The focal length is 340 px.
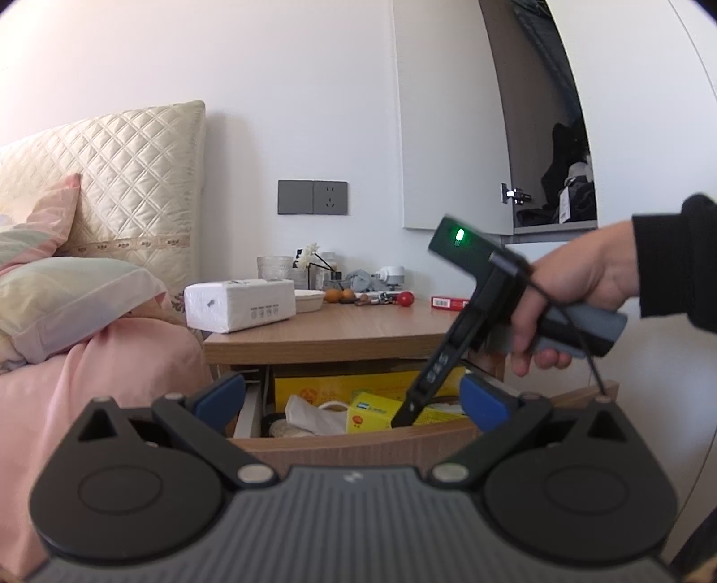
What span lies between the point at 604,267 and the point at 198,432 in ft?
0.858

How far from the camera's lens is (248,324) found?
1.289 feet

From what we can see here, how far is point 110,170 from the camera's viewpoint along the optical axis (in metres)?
0.533

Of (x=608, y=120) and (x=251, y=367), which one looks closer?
(x=251, y=367)

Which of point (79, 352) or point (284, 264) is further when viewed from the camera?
point (284, 264)

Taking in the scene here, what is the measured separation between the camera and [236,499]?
5.0 centimetres

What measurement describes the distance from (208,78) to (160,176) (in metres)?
0.349

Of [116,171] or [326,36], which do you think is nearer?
[116,171]

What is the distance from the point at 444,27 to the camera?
2.536 feet

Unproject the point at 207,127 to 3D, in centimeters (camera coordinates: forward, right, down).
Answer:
(69.5, -37.3, -43.0)

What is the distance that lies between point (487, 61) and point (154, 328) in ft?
3.845

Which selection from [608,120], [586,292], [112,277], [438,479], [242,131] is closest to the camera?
[438,479]

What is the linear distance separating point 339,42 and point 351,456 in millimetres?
995

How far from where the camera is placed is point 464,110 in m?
0.818

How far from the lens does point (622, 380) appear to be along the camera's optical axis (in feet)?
1.645

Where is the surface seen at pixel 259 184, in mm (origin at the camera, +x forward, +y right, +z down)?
(747, -234, -275)

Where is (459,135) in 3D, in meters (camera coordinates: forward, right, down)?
(0.823, 0.293, -0.459)

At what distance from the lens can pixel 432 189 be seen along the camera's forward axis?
32.48 inches

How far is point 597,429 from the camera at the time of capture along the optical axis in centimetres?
7.3

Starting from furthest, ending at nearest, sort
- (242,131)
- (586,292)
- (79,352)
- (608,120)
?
(242,131), (608,120), (79,352), (586,292)

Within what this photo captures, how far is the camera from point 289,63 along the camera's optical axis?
720mm

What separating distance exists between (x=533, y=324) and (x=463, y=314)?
0.190 feet

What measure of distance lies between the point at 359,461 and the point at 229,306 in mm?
248
